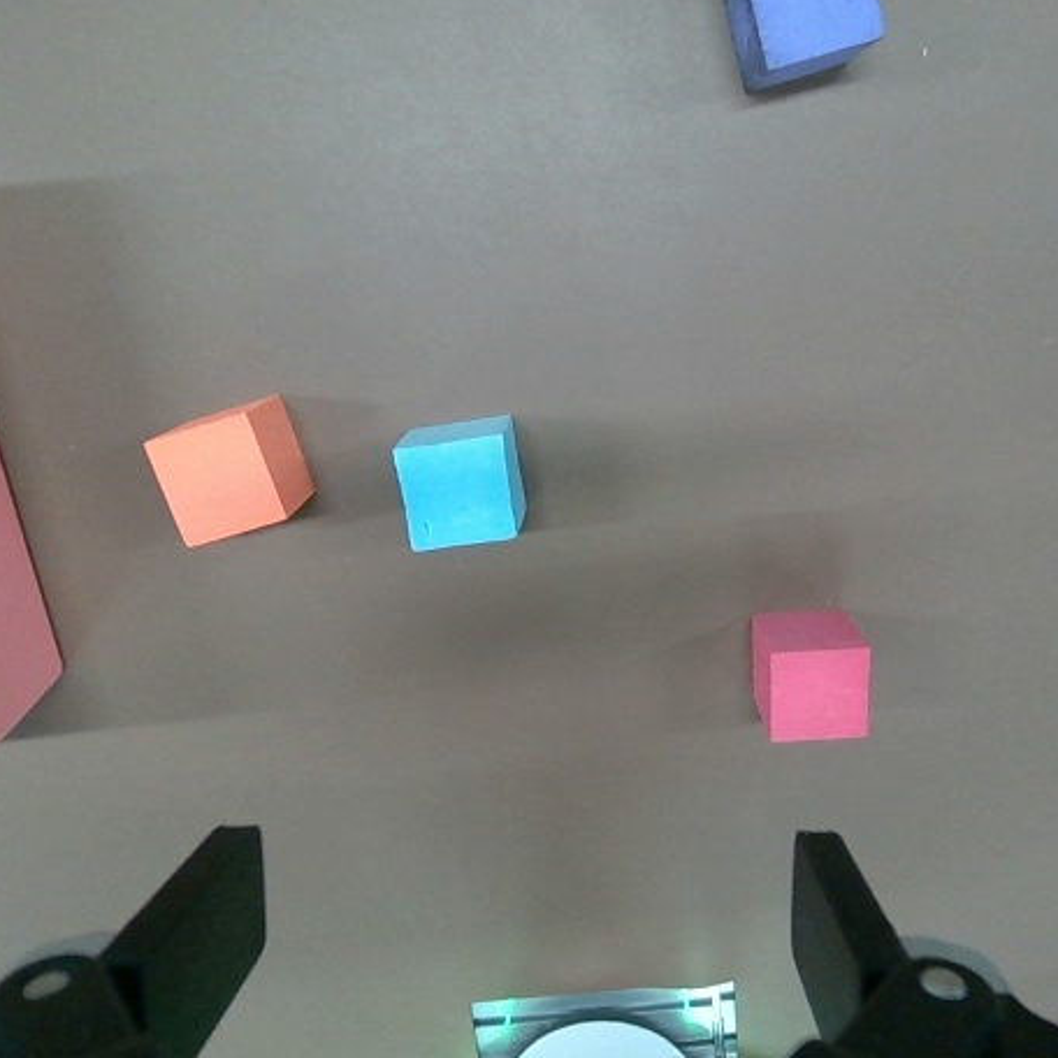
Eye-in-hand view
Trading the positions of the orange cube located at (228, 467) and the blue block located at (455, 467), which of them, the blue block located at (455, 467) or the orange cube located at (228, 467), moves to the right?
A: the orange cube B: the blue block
A
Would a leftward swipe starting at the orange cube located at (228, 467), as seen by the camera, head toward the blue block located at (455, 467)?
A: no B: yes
A
